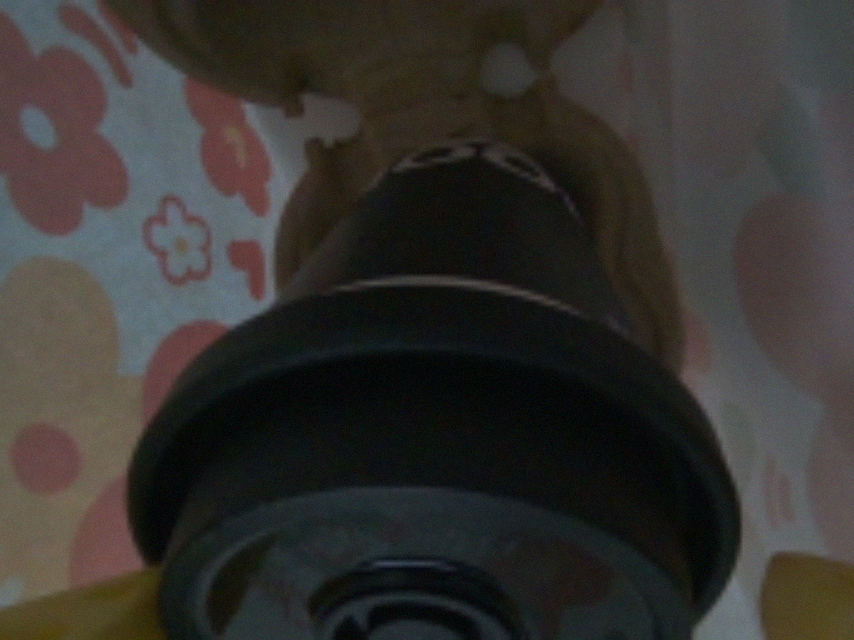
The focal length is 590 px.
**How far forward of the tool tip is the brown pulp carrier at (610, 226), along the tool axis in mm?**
103 mm

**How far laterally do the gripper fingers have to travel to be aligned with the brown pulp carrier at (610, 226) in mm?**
right: 37 mm

